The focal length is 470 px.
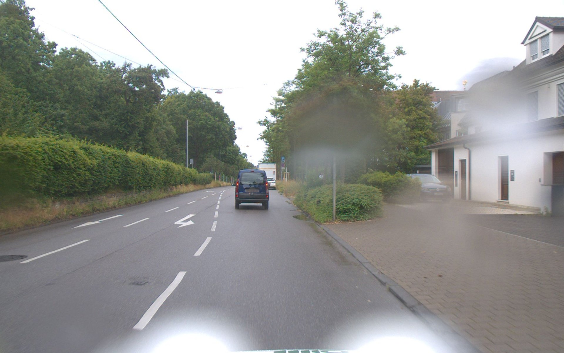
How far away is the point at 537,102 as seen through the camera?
77.7 feet

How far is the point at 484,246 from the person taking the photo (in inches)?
360

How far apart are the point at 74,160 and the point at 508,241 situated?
603 inches

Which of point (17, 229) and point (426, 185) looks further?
point (426, 185)

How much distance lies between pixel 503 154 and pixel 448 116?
833 inches

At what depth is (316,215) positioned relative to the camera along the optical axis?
1729 centimetres

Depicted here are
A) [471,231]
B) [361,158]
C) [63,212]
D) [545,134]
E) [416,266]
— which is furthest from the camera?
[361,158]

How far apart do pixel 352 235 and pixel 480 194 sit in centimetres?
1724

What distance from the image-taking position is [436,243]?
32.2 ft

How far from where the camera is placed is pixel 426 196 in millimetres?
23359

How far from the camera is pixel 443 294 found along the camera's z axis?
596 cm

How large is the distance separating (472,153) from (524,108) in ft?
12.7

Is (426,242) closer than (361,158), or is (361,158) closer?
(426,242)

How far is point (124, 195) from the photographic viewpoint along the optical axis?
26.2 meters

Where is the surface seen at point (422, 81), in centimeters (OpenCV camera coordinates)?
(1259, -813, 4383)

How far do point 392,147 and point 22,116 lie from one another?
27.1 meters

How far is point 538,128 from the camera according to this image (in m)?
20.0

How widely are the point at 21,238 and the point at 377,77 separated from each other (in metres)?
12.2

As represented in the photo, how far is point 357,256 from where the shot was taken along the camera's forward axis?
30.2 ft

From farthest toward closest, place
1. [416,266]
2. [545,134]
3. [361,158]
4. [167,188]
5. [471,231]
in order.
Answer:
[167,188] → [361,158] → [545,134] → [471,231] → [416,266]

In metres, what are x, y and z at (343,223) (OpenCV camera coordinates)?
(1.81, 1.53, 15.18)

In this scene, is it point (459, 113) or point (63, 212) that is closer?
point (63, 212)

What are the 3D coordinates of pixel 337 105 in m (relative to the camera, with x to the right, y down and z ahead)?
(2.08, -2.65, 19.47)
